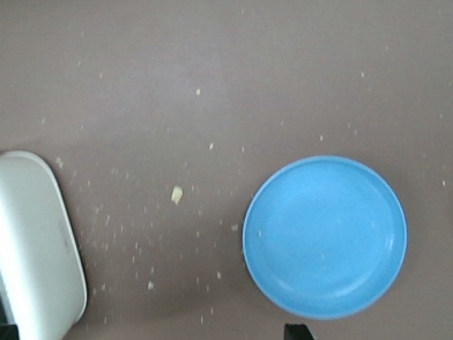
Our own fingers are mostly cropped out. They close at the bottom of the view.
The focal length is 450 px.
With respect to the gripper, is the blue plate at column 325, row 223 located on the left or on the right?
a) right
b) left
a
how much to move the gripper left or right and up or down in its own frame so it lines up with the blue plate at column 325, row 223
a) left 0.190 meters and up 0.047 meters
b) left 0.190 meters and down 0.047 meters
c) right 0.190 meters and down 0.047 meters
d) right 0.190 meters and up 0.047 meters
c
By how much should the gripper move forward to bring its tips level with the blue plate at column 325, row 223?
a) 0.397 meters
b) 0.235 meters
a
